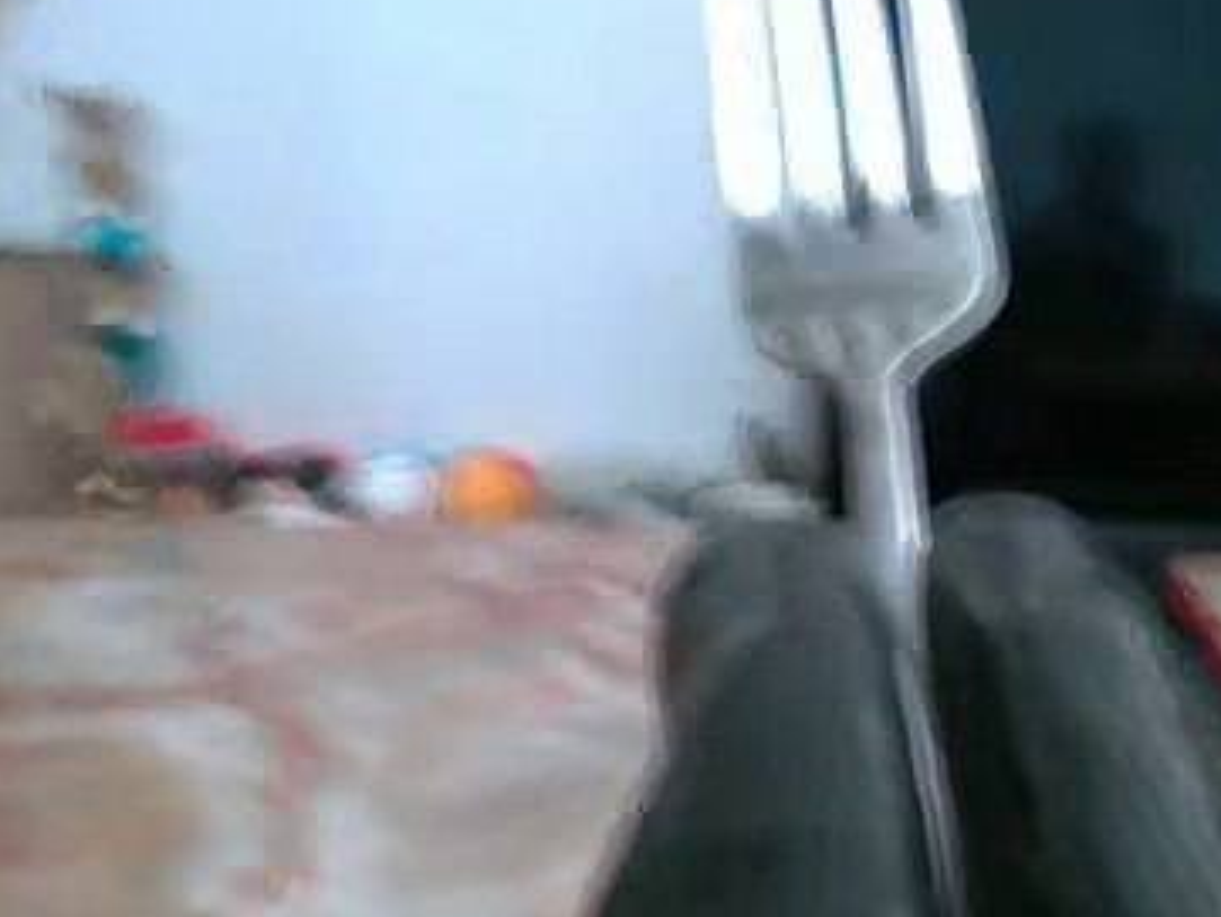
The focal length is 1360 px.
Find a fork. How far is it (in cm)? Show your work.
Location: (860, 201)
Edge pixels: (740, 281), (1000, 235)
Apparent size = sqrt((1000 - 740)**2 + (281 - 235)**2) = 264 px
Physical size ~ 2.3 cm
Distance from the camera = focal length * physical size / apparent size = 1360 * 2.3 / 264 = 11.8 cm
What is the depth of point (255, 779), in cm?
53.2
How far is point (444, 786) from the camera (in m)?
0.523
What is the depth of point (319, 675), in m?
0.650
